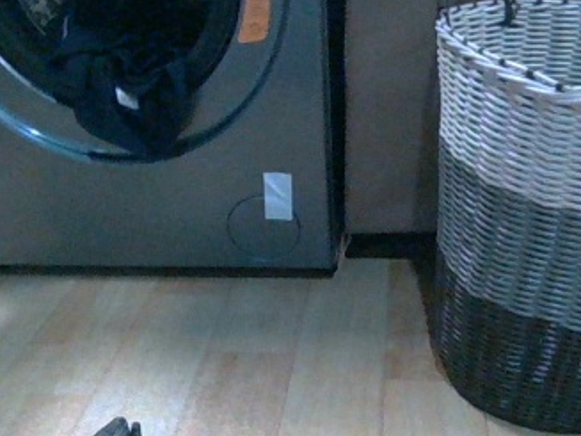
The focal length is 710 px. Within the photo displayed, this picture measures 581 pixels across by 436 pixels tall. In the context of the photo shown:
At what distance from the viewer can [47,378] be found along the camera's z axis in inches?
39.02

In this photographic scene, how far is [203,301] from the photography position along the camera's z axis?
44.37 inches

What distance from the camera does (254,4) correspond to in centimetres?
95.1

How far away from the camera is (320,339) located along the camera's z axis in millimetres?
1027

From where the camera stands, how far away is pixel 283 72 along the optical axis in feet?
3.242

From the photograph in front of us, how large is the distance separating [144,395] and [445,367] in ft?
1.311

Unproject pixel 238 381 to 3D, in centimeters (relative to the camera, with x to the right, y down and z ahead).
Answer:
(-6.9, 22.2, 95.6)

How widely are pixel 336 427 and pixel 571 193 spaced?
40.8 cm

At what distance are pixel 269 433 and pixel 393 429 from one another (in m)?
0.155

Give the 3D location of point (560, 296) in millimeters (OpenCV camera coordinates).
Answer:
(289, 83, 733)

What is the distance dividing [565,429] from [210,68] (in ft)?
2.160

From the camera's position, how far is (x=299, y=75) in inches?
38.92

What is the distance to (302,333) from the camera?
40.94 inches

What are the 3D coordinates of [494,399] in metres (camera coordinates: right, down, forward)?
(0.252, 0.224, 0.843)

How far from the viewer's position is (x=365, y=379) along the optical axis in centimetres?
94.4

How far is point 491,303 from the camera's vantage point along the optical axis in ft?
2.591

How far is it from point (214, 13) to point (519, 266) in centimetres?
52.4

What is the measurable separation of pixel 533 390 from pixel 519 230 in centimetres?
20.7
